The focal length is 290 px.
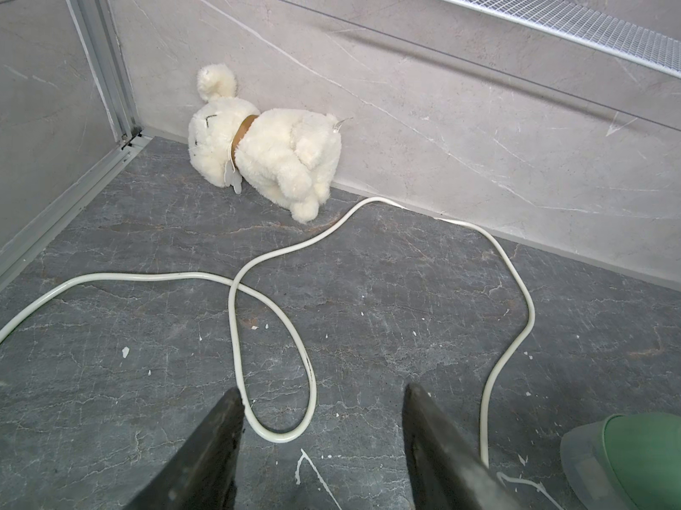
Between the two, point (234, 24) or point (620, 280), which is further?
point (620, 280)

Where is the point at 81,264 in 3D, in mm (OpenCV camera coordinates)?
(-307, 10, 319)

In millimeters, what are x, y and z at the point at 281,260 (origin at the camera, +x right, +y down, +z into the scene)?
(-84, 6, 395)

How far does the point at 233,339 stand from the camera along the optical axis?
308mm

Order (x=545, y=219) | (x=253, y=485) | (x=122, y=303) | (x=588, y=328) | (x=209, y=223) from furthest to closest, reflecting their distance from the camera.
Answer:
(x=545, y=219) > (x=588, y=328) > (x=209, y=223) > (x=122, y=303) > (x=253, y=485)

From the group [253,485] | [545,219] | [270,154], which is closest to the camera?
[253,485]

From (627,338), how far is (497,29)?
18.79 inches

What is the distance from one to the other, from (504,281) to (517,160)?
0.607 ft

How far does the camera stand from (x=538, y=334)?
1.436 feet

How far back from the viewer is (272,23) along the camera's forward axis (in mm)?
375

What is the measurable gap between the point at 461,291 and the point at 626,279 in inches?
14.70

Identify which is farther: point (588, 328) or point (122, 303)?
point (588, 328)

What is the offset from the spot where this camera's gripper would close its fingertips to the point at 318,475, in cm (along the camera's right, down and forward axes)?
(-1.5, 14.5, 17.5)

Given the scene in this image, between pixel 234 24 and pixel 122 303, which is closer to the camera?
pixel 122 303

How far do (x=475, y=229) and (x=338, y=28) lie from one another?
0.38 m

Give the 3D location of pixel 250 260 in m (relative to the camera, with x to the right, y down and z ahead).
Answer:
(-0.124, 0.006, 0.382)

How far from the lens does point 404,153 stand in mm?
486

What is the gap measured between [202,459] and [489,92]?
492 mm

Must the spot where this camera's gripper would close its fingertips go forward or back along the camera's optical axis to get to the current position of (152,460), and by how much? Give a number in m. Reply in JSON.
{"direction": "forward", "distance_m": 0.148}

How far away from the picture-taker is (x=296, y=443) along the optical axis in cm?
28.1

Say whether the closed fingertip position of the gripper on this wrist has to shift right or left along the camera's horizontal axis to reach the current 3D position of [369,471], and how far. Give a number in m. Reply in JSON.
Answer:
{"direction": "right", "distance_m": 0.032}

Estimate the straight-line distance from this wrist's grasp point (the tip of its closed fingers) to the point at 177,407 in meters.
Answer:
0.25

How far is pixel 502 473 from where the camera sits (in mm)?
316

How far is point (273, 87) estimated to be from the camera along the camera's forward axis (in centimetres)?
43.2

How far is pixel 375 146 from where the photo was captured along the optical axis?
0.48m

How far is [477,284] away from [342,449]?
30.7 cm

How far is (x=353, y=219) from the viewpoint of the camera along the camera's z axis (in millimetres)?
475
